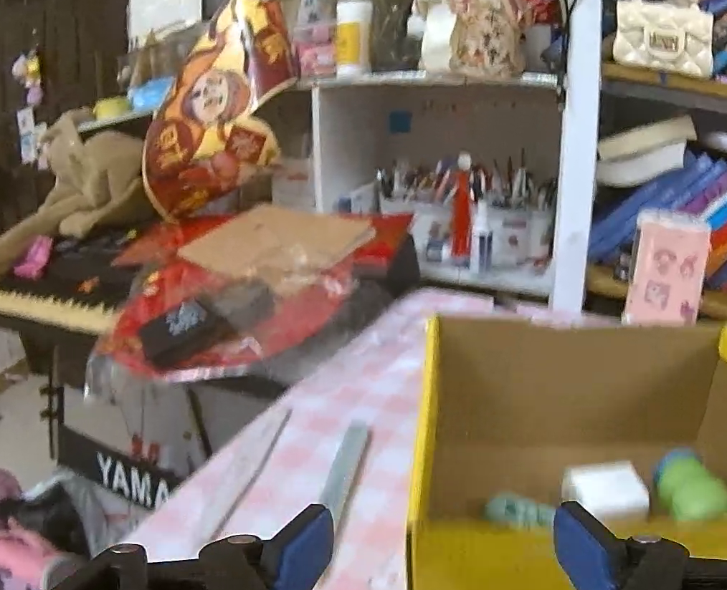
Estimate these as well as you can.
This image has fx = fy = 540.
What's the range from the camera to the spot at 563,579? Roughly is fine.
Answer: 191 mm
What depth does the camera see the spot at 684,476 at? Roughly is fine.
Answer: 304 mm
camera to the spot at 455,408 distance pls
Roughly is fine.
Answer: 406 mm
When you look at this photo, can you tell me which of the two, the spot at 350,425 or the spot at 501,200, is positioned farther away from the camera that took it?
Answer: The spot at 501,200
